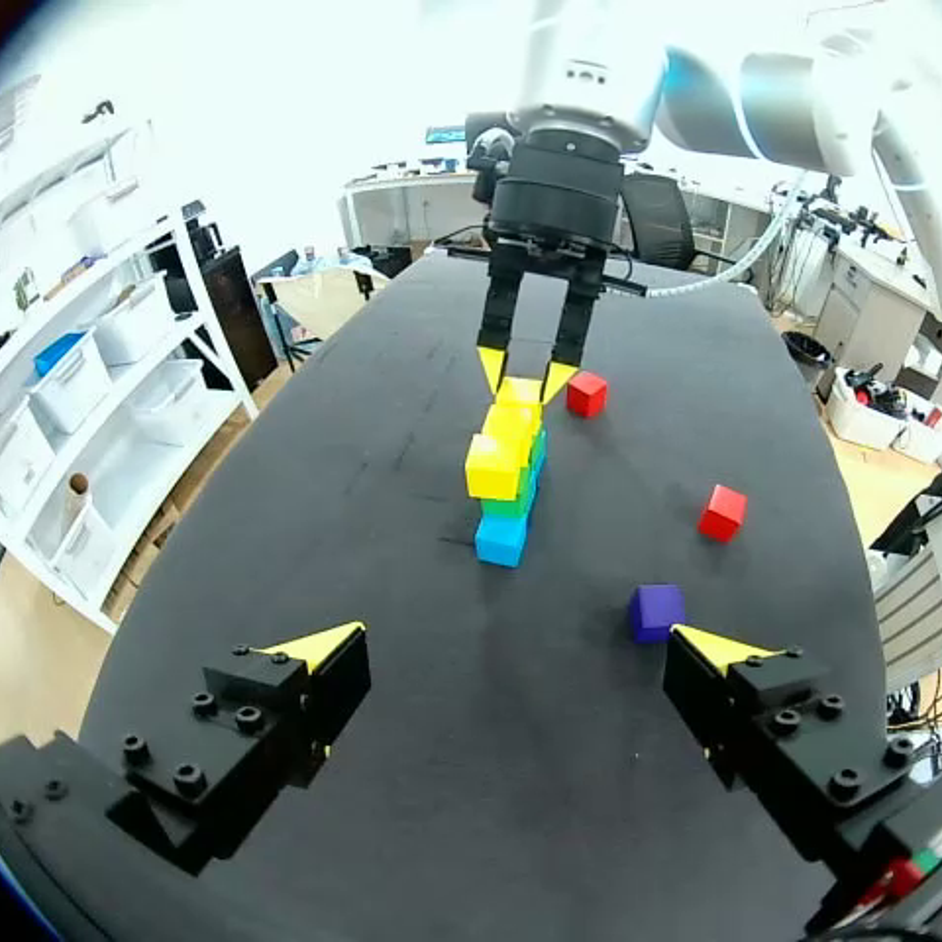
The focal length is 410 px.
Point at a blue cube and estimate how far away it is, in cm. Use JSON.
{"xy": [503, 534], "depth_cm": 28.5}
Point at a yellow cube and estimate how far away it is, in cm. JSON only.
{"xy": [489, 460], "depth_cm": 25.2}
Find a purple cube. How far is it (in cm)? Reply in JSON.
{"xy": [656, 609], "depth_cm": 24.7}
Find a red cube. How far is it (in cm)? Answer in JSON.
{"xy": [721, 521], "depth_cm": 29.8}
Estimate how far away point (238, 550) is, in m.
0.307
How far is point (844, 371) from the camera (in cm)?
148.0
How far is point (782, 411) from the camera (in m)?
0.427
